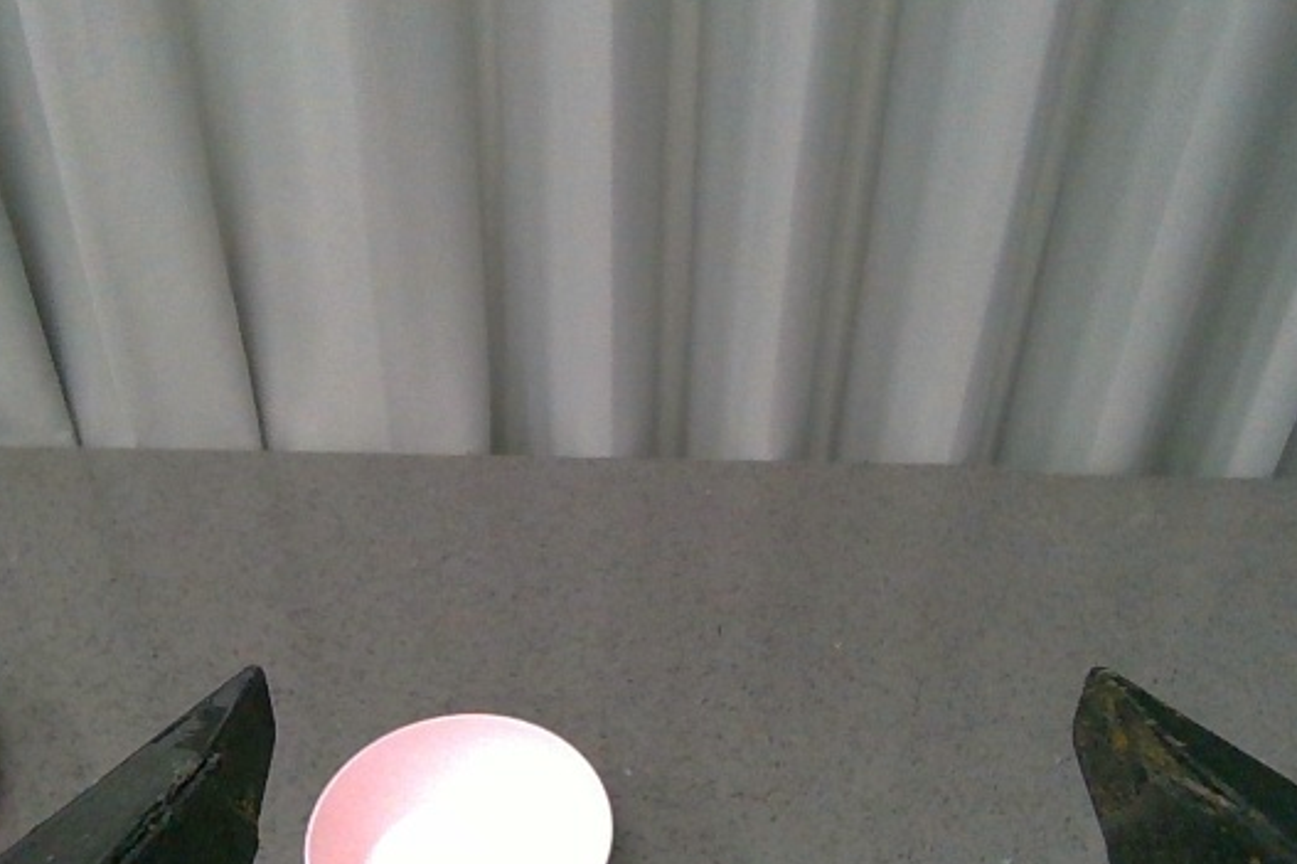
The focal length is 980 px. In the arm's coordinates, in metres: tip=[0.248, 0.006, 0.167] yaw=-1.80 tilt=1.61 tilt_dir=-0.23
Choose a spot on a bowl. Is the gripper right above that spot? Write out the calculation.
Bowl: pixel (461, 835)
Spot straight below the gripper: below the image
Offset right in the image ≈ -0.068 m
Offset up in the image ≈ 0.237 m
Image right, in the arm's axes = (cos(yaw), sin(yaw)) = (cos(-1.80), sin(-1.80)) = (-0.227, -0.974)
Image up, in the arm's axes = (-sin(yaw), cos(yaw)) = (0.974, -0.227)
Move = offset right × image right + offset up × image up = -0.068 × (-0.227, -0.974) + 0.237 × (0.974, -0.227) = (0.246, 0.012) m
Goal = tip + move = (0.248, 0.006) + (0.246, 0.012) = (0.494, 0.018) m
Distance to move = √(0.246² + 0.012²) = 0.246 m
Lined up (within 0.02 m)? 0.246 ≥ 0.02, so no
